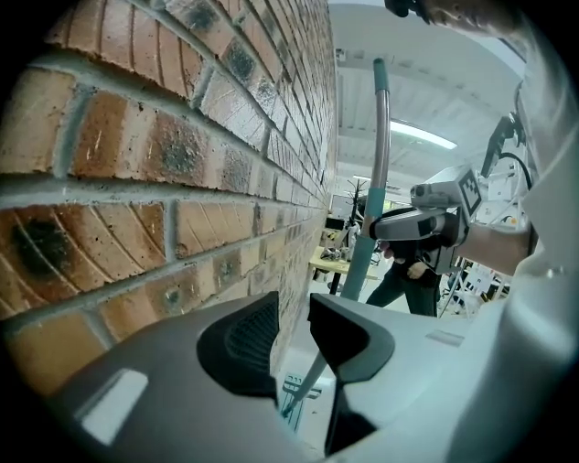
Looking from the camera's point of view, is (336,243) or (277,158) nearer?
(277,158)

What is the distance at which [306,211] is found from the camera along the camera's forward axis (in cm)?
60.7

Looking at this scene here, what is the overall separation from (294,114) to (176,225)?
32.5 cm

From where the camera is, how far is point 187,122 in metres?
0.075

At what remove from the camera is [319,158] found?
68.8 cm

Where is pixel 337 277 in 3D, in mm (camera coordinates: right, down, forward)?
(527, 507, 1420)

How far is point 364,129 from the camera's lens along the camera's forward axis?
86.32 inches

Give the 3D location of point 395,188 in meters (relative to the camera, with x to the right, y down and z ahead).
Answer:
(3.373, -1.349, 3.641)

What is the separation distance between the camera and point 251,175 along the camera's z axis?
0.580 feet

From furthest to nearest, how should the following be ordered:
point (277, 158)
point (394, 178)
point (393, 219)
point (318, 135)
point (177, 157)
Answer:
1. point (394, 178)
2. point (318, 135)
3. point (277, 158)
4. point (393, 219)
5. point (177, 157)

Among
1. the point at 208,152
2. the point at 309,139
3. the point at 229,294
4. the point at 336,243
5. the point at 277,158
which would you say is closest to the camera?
the point at 208,152

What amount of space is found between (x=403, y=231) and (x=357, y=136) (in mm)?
3396

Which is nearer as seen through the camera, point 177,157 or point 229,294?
point 177,157

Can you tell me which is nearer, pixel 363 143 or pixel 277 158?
pixel 277 158

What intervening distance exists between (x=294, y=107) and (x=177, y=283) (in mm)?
373

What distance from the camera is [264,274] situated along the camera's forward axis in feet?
0.949

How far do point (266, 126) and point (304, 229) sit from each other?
1.627ft

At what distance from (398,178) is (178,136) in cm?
502.0

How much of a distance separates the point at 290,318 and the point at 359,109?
122.29 inches

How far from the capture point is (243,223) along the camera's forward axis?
0.183 metres

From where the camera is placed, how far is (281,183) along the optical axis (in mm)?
275

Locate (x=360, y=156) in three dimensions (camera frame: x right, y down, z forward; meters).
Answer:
(1.886, -1.977, 3.145)

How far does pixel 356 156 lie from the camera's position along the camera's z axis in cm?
318.6
